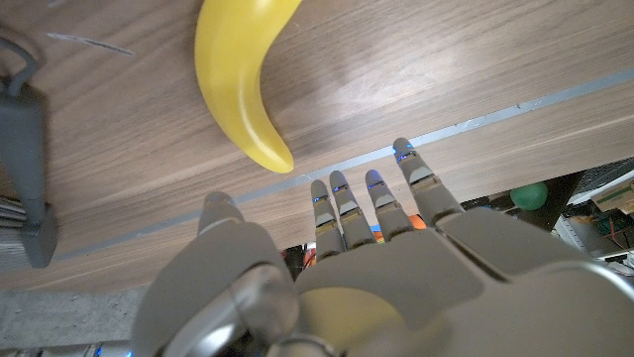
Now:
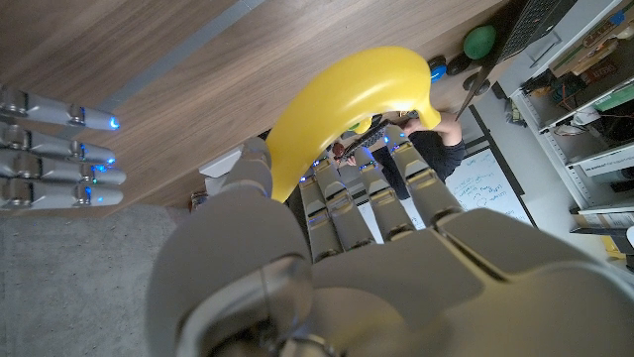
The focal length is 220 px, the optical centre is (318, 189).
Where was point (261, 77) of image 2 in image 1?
[304, 216]
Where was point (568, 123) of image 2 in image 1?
[620, 261]
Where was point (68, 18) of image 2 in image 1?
[139, 183]
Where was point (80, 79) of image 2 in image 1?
[132, 215]
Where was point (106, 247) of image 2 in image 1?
[101, 328]
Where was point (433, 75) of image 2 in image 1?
hidden
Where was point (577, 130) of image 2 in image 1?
[632, 271]
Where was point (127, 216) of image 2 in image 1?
[134, 290]
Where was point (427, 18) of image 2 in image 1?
[482, 185]
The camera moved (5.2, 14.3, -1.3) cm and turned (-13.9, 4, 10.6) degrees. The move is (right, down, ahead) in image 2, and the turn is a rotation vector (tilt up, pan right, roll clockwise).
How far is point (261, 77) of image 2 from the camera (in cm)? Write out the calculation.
Match in image 1: (304, 216)
Lens distortion: small, but non-square pixels can throw off triangulation
Depth by eye ≈ 40.1 cm
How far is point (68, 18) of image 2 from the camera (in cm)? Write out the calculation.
Match in image 1: (139, 183)
Lens distortion: small, but non-square pixels can throw off triangulation
Depth by eye ≈ 23.4 cm
